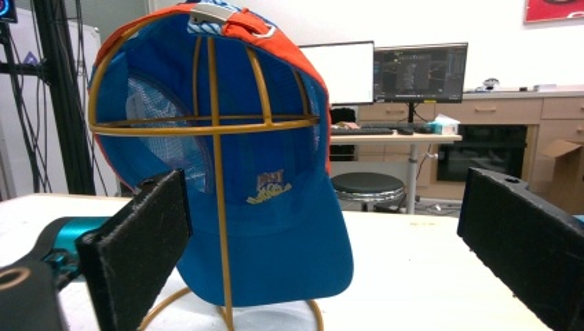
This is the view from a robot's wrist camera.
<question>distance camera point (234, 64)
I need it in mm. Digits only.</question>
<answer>229</answer>
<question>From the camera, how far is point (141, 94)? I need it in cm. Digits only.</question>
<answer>24.1</answer>
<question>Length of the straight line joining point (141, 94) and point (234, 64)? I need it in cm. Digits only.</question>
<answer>8.1</answer>
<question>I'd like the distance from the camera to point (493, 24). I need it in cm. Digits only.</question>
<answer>258.7</answer>
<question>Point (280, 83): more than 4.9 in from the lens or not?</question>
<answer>yes</answer>
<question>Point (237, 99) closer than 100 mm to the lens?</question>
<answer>no</answer>
